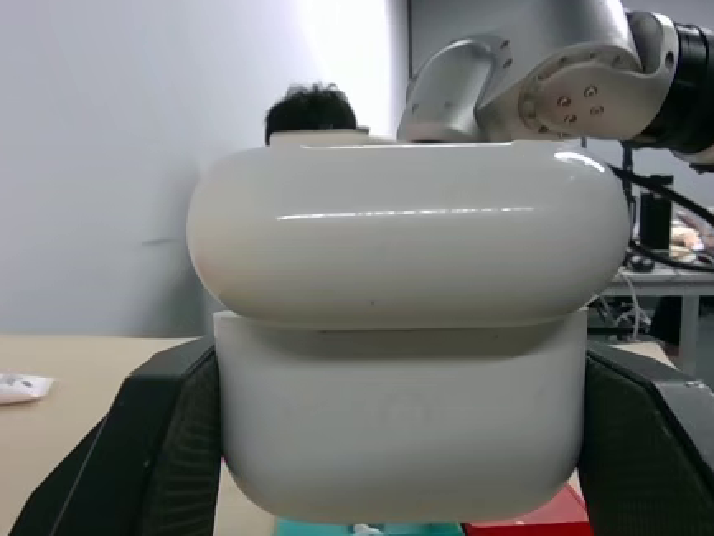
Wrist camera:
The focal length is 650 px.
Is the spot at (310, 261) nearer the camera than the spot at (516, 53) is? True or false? true
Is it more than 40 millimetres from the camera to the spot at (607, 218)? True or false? true
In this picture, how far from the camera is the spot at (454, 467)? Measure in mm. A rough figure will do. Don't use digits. eighty-two millimetres
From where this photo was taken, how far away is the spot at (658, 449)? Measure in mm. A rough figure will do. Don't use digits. sixty-eight millimetres
